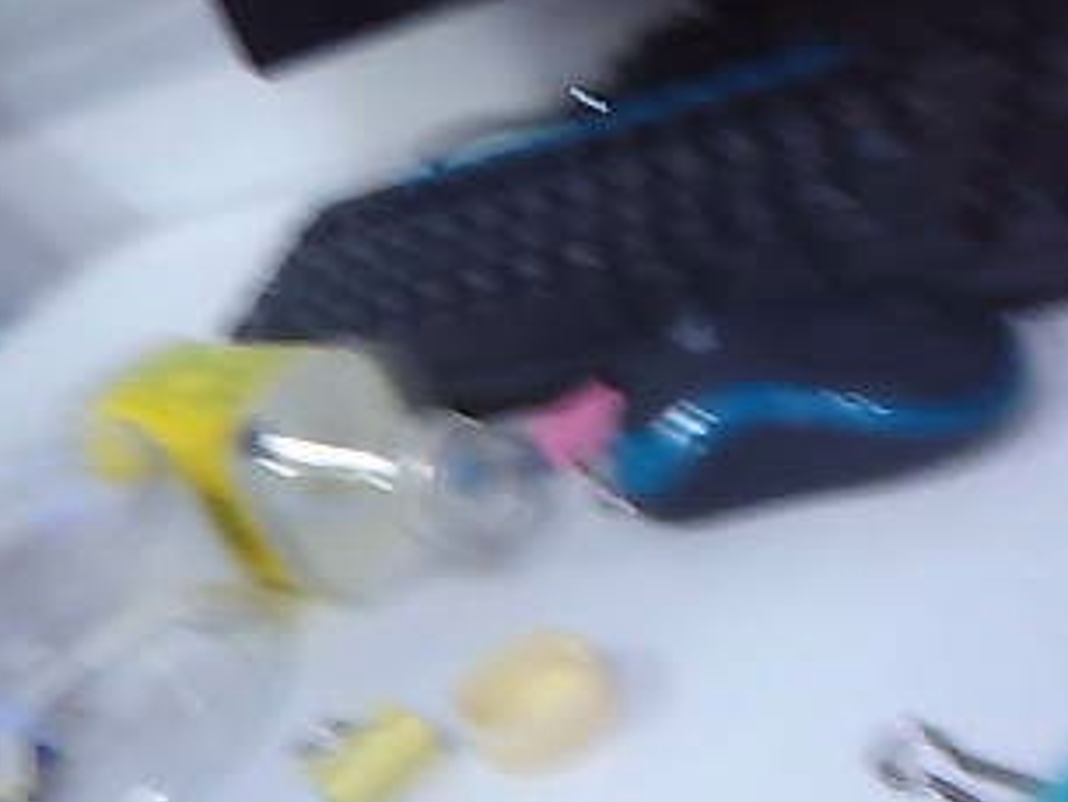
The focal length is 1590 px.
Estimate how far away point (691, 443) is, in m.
0.357
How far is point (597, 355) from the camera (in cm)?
44.1
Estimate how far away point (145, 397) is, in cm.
45.1
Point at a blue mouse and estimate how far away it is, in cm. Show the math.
Pixel: (821, 393)
Endpoints: (622, 432), (1018, 344)
Size in the image = √((1018 − 622)² + (432 − 344)²) = 406 px
Physical size ≈ 8.9 cm
Distance from the camera = focal length × physical size ÷ size in the image = 1590 × 8.9 ÷ 406 = 34.9 cm
